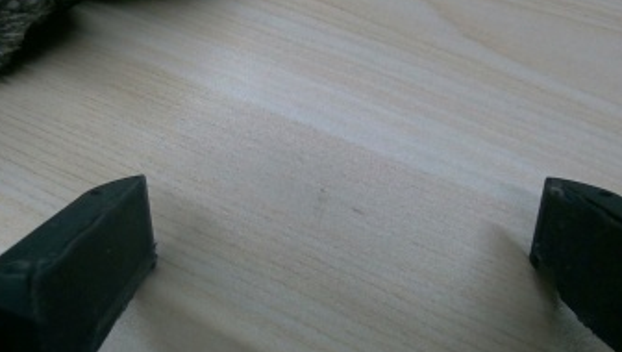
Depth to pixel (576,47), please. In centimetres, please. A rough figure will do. Somewhere near 13 cm.
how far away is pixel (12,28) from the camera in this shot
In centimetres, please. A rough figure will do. Its depth is about 12 cm.
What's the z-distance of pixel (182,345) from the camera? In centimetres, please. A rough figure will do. Approximately 10 cm.
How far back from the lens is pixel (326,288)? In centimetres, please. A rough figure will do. Close to 10 cm.
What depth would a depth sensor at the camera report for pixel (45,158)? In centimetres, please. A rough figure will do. Depth: 12 cm.
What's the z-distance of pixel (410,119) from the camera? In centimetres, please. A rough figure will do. That's 12 cm.
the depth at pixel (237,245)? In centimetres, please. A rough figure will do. Roughly 11 cm.
